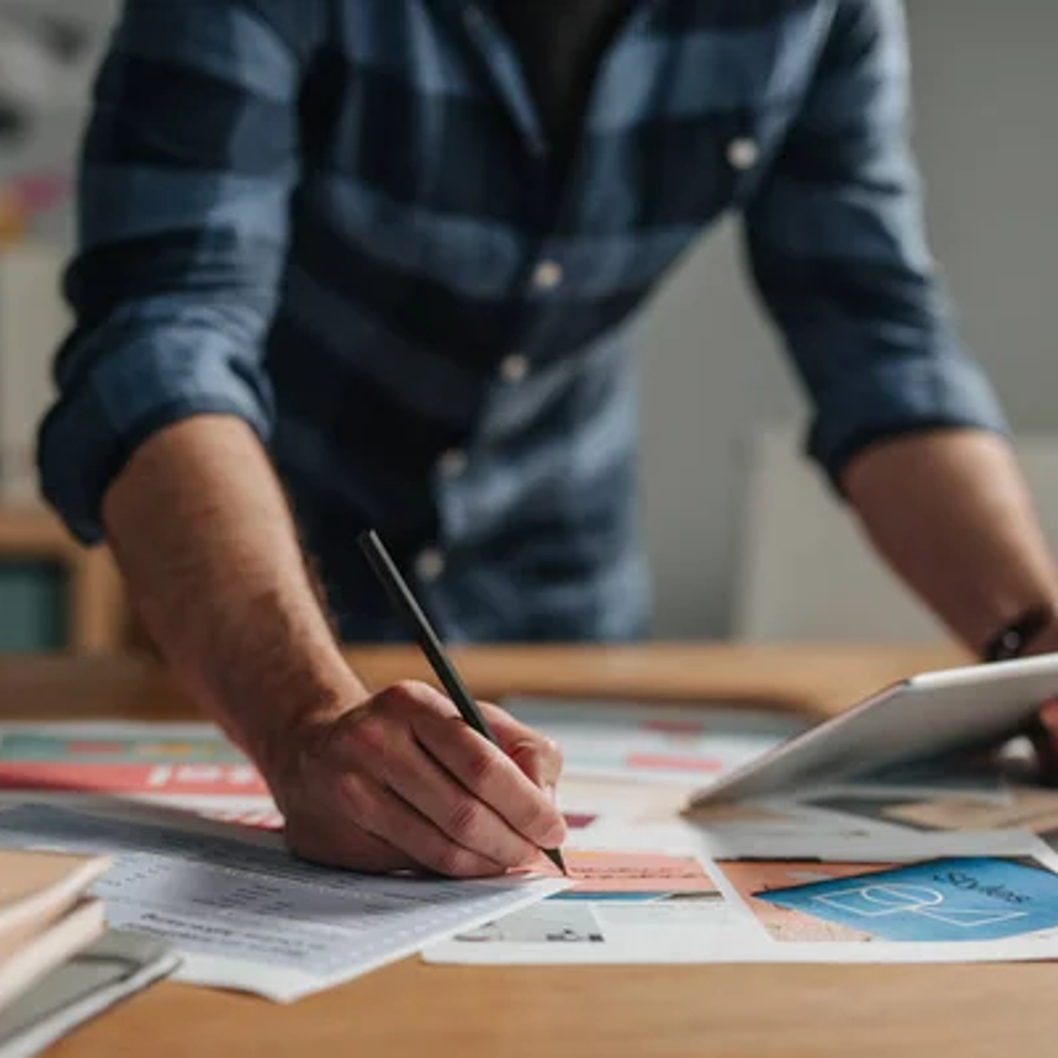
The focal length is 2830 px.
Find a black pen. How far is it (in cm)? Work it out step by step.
Location: (432, 646)
Edge pixels: (363, 532), (567, 874)
Size in pixels = sqrt((567 - 363)**2 + (874 - 532)**2) = 398 px
Real size ~ 16.3 cm
Depth = focal length * real size / size in pixels = 2830 * 16.3 / 398 = 115.9 cm
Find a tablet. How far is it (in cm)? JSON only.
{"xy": [940, 715], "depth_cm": 129.1}
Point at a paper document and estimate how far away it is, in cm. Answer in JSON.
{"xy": [818, 905], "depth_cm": 112.5}
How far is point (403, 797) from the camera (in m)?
1.129
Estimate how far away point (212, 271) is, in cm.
143.2
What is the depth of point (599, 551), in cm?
193.1
